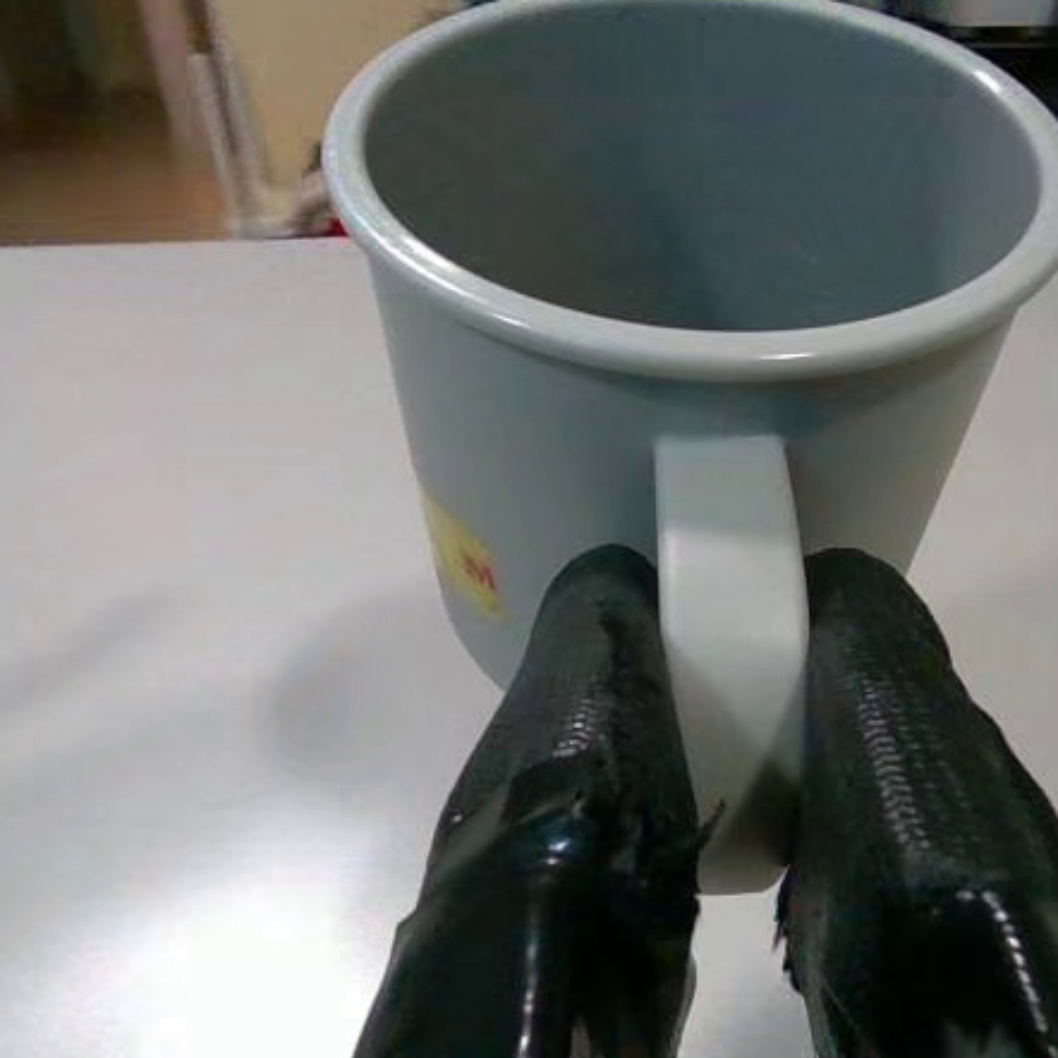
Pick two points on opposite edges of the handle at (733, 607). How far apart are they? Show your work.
Real size ~ 4.0 cm
Edge pixels: (721, 438), (753, 889)
Size in pixels = sqrt((753 - 721)**2 + (889 - 438)**2) = 452 px
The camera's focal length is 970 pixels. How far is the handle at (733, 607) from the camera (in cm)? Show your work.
Distance = focal length * real size / size in pixels = 970 * 4.0 / 452 = 8.6 cm
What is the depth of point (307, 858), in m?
0.227
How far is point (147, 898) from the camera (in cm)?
22.0
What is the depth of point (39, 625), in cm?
29.4
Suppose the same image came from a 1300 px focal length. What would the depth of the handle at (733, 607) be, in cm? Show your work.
Distance = focal length * real size / size in pixels = 1300 * 4.0 / 452 = 11.5 cm
